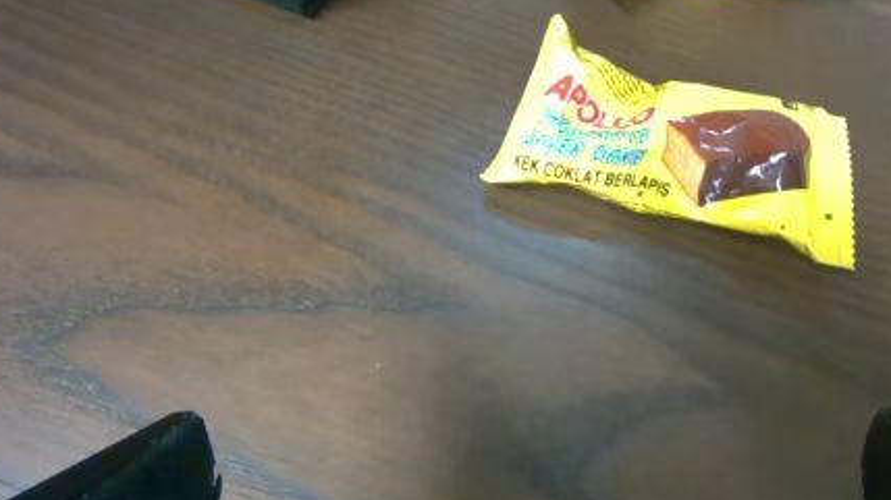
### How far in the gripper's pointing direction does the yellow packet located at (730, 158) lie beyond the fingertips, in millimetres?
Something like 113 millimetres.

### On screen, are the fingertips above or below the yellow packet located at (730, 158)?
In the shot, the fingertips are below the yellow packet located at (730, 158).

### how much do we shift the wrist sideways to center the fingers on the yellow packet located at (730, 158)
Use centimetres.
5.8 centimetres right, more or less.

